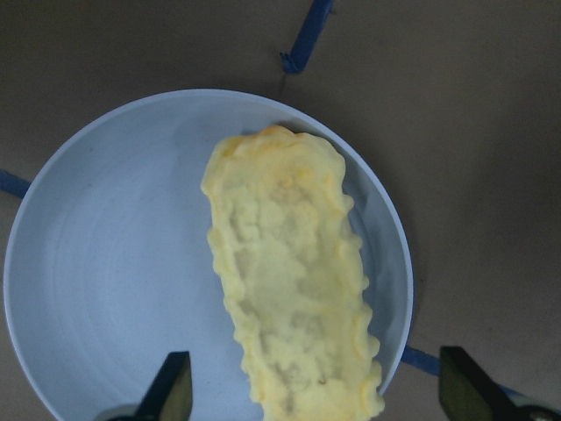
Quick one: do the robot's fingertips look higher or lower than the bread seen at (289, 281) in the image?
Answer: lower
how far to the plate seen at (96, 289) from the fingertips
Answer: 12.5 centimetres
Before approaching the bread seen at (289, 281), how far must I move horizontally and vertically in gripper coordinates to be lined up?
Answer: 0.9 centimetres to the left and 2.5 centimetres up
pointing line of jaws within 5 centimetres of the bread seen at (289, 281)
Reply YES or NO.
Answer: YES
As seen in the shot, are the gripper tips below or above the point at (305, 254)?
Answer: below
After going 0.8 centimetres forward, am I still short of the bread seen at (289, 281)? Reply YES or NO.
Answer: YES
